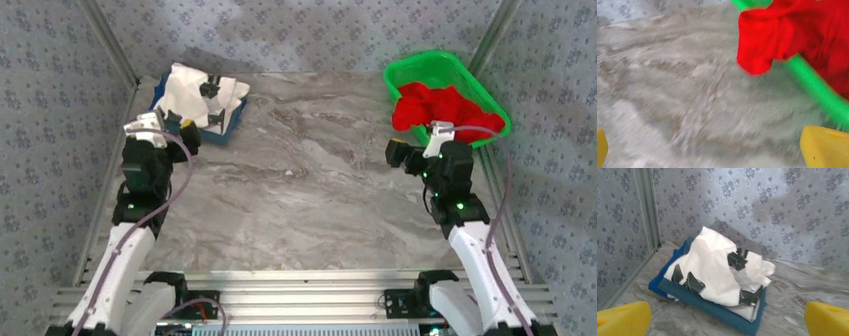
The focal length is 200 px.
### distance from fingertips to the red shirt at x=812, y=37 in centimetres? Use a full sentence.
The separation between the fingertips and the red shirt at x=812, y=37 measures 26cm.

